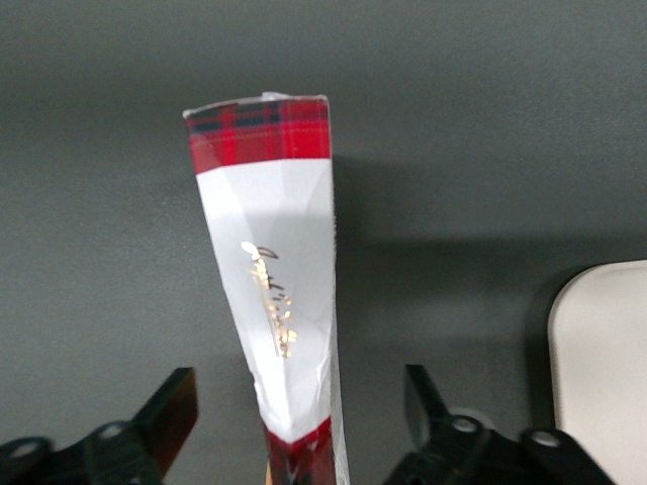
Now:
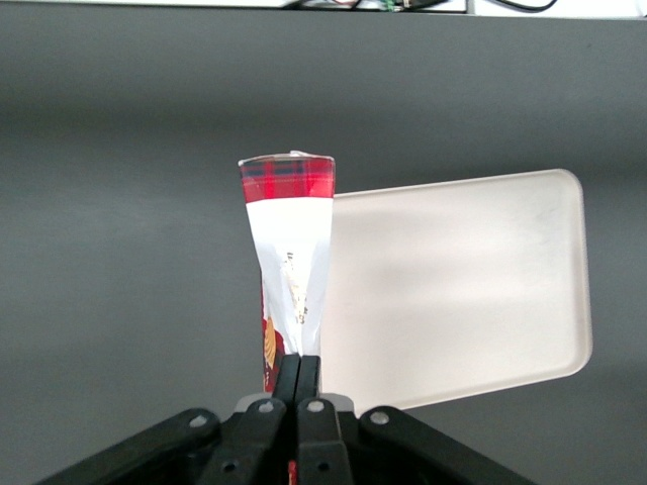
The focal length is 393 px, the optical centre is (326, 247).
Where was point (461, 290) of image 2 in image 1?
out of view
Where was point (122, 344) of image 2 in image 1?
out of view
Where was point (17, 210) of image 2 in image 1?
[47, 280]
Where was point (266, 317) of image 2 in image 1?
moved
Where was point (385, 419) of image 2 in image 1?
on the gripper
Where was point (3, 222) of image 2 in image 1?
[23, 303]
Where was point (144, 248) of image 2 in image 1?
hidden
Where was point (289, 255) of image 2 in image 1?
moved
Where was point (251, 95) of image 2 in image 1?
[492, 45]
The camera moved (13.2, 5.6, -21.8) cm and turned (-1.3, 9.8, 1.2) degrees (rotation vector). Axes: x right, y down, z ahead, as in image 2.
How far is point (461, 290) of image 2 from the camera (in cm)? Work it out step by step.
In image 1: out of view, so can't triangulate
Depth by eye: about 47.8 cm
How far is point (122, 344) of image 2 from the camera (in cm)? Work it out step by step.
In image 1: out of view, so can't triangulate
Depth by eye: about 42.3 cm
